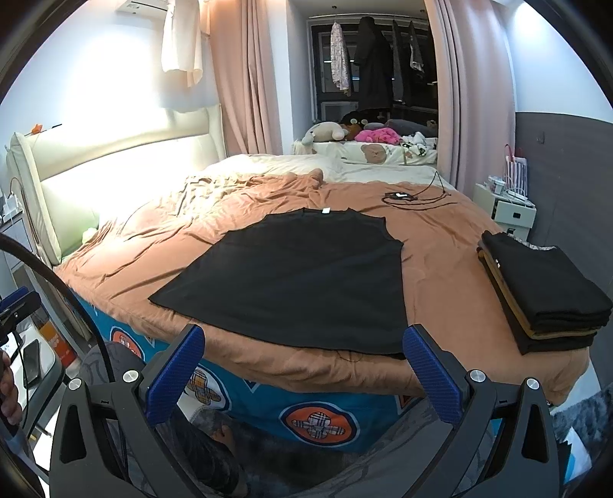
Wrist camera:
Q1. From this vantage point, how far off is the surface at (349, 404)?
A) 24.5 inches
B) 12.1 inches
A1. B

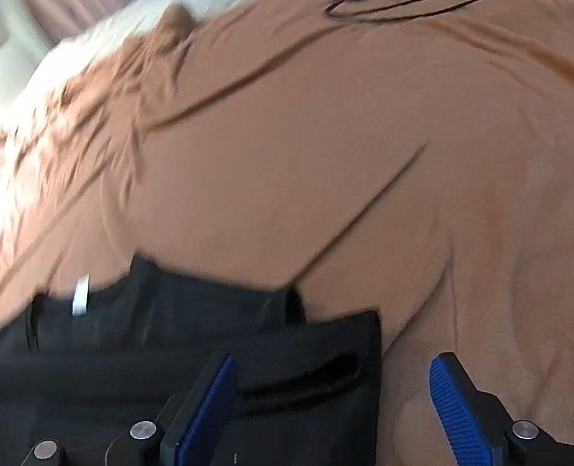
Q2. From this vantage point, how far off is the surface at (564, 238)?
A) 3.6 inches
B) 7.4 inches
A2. B

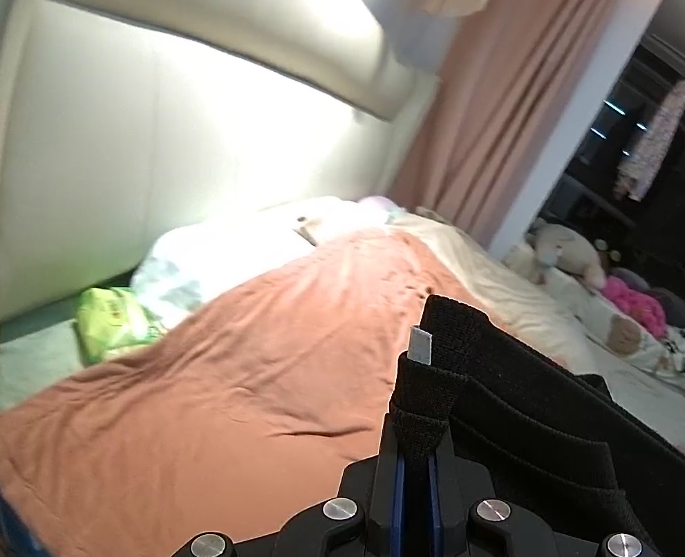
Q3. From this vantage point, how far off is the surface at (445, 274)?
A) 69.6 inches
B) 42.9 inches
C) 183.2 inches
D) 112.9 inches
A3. B

